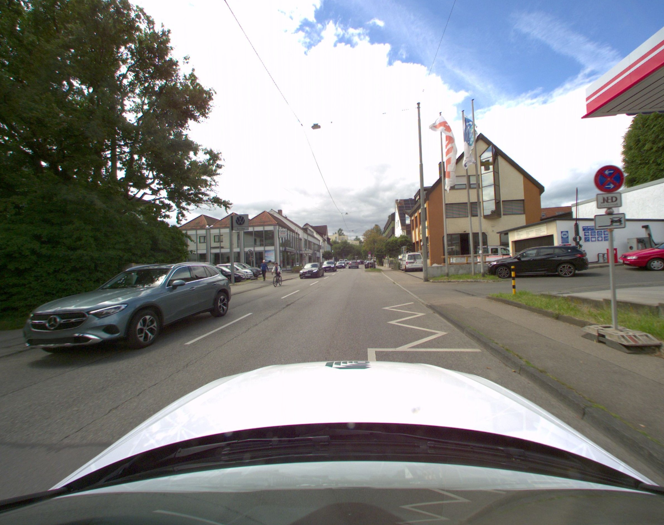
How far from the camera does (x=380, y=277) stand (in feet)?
76.6

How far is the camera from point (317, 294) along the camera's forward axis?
39.8 feet

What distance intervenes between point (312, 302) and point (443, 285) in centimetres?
794

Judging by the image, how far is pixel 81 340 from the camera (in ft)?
16.5

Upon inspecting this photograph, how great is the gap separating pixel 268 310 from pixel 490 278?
1166 centimetres

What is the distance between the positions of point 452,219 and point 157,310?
26.9m

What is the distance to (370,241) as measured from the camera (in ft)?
114

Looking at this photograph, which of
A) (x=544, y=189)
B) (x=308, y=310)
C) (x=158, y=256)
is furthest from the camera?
(x=544, y=189)

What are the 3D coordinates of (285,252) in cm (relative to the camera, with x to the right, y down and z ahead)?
(-695, -148, 4146)

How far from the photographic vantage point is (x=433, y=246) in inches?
1061

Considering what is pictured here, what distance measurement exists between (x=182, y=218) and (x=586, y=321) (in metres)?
15.7

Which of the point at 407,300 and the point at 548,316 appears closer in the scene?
the point at 548,316

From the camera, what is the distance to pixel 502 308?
6.82 m

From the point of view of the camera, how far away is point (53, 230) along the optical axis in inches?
363

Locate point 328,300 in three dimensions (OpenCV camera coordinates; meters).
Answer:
(-0.11, 1.41, 10.14)

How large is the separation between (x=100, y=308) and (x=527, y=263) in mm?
16521

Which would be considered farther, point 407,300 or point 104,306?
point 407,300

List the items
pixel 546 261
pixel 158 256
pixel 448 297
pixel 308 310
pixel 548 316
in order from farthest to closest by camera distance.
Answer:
1. pixel 546 261
2. pixel 158 256
3. pixel 448 297
4. pixel 308 310
5. pixel 548 316

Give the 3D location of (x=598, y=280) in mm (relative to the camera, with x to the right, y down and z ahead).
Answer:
(10759, 735, 10416)

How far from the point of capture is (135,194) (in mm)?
11977

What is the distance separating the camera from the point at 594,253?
15.3 metres

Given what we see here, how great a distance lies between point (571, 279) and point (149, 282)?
16.0 meters

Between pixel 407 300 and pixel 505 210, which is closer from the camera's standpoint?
pixel 407 300
